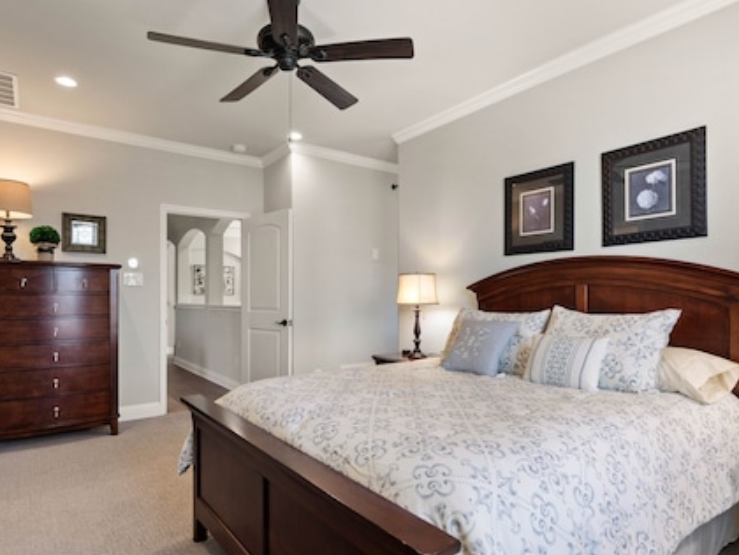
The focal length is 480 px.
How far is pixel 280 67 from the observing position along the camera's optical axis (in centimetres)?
258

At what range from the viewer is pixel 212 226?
6944 mm

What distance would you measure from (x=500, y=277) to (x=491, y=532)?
2594 mm

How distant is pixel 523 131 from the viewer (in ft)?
11.5

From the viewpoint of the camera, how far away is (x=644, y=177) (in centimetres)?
285

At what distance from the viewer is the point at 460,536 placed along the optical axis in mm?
1086

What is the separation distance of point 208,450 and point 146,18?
2.40 metres

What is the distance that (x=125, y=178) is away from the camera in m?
4.56

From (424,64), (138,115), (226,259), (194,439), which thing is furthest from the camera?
(226,259)

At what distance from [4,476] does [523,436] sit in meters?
3.39

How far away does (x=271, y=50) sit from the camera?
8.20 feet

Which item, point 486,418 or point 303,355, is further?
point 303,355

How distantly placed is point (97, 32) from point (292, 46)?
1349 mm

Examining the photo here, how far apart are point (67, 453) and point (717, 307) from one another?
435cm

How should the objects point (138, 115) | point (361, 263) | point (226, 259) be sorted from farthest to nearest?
1. point (226, 259)
2. point (361, 263)
3. point (138, 115)

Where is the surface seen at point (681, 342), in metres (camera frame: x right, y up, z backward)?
(1.68, -0.36, -2.62)

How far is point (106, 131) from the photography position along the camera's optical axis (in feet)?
14.6

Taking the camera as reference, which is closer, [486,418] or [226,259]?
[486,418]

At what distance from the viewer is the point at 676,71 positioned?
2753 mm

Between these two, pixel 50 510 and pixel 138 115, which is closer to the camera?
pixel 50 510

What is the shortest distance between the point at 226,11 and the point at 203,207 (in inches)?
104

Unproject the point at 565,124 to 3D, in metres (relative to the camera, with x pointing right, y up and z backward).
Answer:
(1.29, 1.01, -3.26)

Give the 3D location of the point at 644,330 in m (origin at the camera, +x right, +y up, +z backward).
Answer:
(1.37, -0.27, -2.42)
